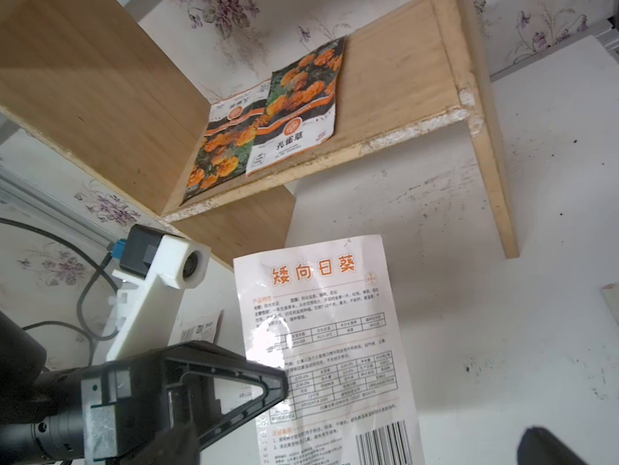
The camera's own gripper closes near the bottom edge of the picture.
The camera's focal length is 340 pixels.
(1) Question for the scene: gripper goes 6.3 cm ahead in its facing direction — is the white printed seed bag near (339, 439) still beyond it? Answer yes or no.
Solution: yes
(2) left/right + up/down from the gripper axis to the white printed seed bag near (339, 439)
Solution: 0.9 cm to the left; 11.8 cm down
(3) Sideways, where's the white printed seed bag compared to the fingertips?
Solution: 0.9 cm to the left
